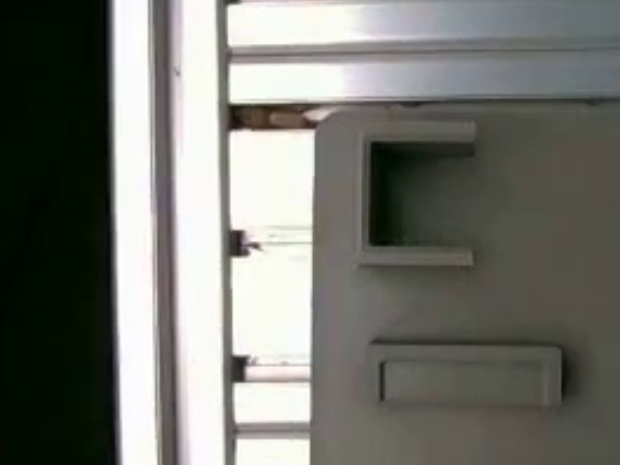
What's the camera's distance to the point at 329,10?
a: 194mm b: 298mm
b
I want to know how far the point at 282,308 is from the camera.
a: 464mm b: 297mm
b
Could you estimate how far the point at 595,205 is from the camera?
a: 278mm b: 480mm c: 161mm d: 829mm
a
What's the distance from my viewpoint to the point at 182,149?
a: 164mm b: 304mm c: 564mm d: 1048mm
b
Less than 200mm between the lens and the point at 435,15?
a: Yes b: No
b
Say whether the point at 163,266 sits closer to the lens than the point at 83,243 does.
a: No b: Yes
b
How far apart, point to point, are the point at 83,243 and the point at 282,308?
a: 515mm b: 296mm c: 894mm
c
